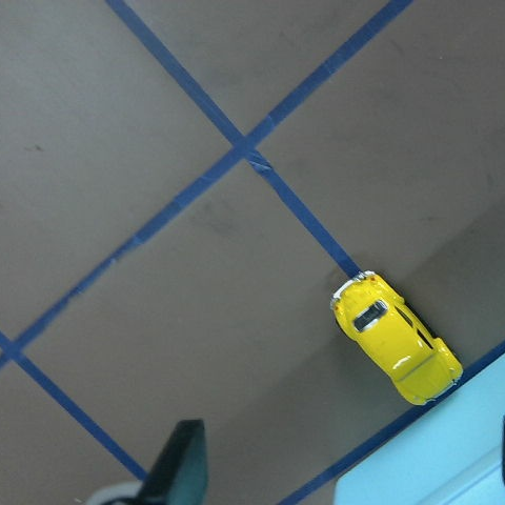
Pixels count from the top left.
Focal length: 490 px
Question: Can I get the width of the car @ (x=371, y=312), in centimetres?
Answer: 4.6 centimetres

